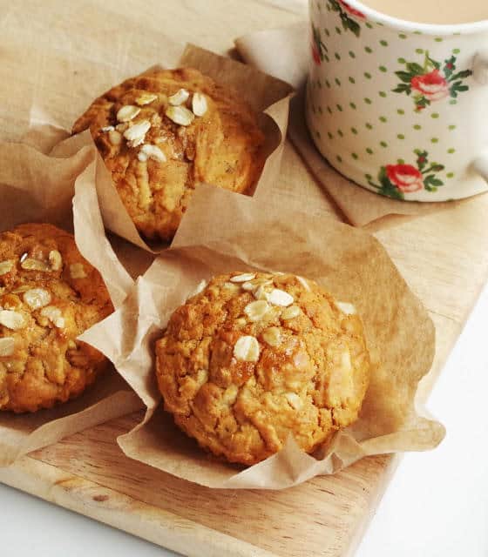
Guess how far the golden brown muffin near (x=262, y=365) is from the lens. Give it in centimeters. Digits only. 51.4
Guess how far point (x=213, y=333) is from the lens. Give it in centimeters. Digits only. 52.5
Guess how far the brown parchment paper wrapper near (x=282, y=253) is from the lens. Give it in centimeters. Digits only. 56.6
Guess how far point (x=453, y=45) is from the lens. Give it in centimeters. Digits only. 53.3
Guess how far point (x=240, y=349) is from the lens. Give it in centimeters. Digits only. 51.6
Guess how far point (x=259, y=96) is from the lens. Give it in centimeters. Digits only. 63.0
